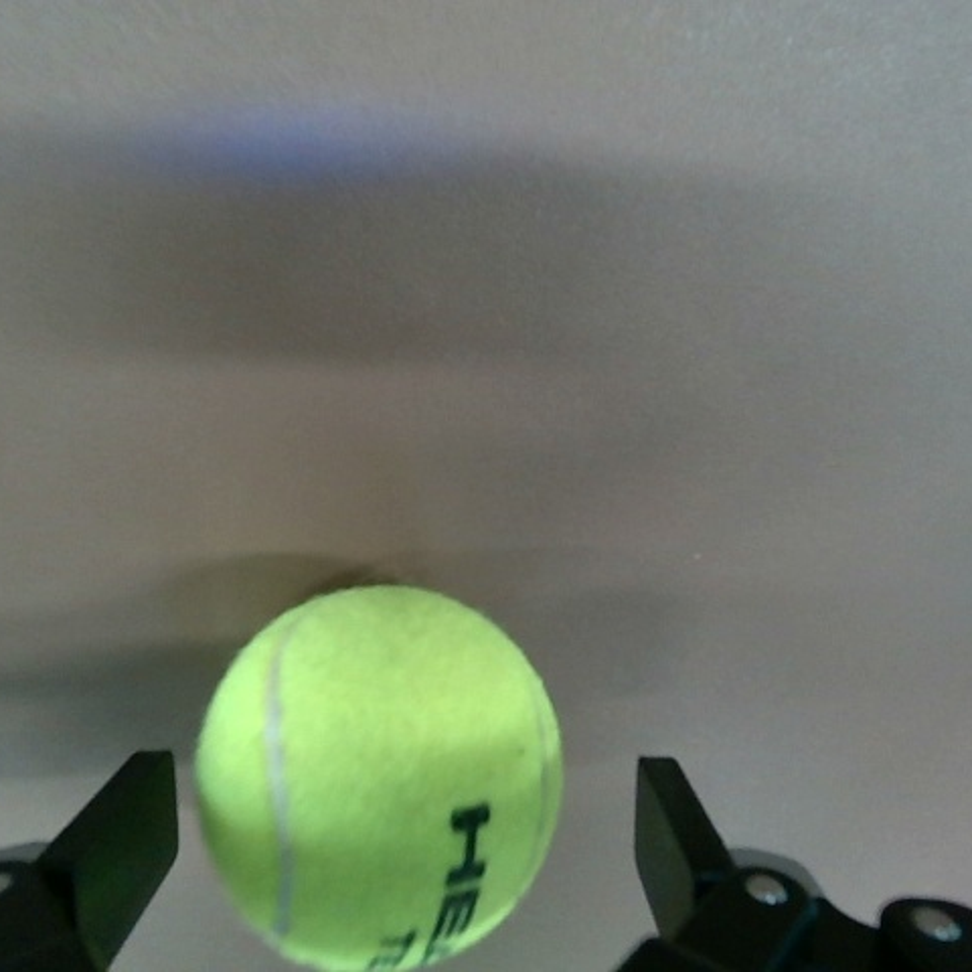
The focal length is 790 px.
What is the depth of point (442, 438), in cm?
15.7
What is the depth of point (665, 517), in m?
0.181
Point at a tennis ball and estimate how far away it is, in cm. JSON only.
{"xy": [381, 758], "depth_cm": 12.3}
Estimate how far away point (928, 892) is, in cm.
29.3
